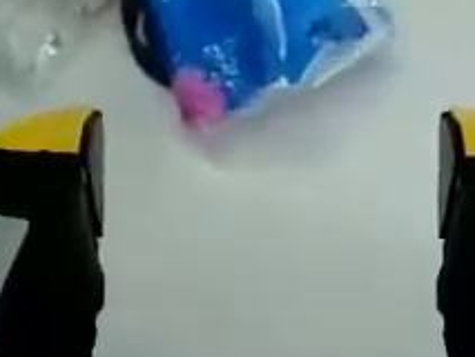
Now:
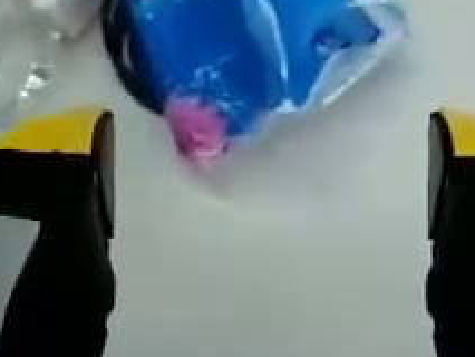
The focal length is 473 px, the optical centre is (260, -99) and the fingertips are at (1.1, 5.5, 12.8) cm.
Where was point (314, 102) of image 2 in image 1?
[306, 82]
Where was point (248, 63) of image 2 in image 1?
[251, 44]
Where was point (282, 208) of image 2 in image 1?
[270, 177]
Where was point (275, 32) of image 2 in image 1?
[278, 20]
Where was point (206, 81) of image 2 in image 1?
[212, 58]
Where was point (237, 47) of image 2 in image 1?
[242, 31]
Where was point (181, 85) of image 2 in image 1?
[189, 61]
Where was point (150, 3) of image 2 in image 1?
out of view
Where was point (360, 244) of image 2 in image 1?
[349, 216]
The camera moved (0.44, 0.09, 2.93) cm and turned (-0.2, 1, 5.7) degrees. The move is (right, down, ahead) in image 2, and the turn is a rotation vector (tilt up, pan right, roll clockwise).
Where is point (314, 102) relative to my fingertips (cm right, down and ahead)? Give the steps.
In image 1: (306, 82)
Lens distortion: too large to triangulate
Depth ≈ 16.1 cm
Right of the camera ≈ 2.0 cm
Down from the camera ≈ 7.4 cm
From the fingertips = (right, down, depth) - fingertips = (2.0, 7.4, 16.1) - (1.1, 5.5, 12.8) = (0.9, 1.9, 3.3) cm
If I closed now, would that point be between the fingertips? no
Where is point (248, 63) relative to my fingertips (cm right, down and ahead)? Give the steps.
In image 1: (251, 44)
Lens distortion: too large to triangulate
Depth ≈ 18.8 cm
Right of the camera ≈ -0.5 cm
Down from the camera ≈ 6.7 cm
From the fingertips = (right, down, depth) - fingertips = (-0.5, 6.7, 18.8) - (1.1, 5.5, 12.8) = (-1.6, 1.2, 6.0) cm
If I closed now, would that point be between the fingertips? no
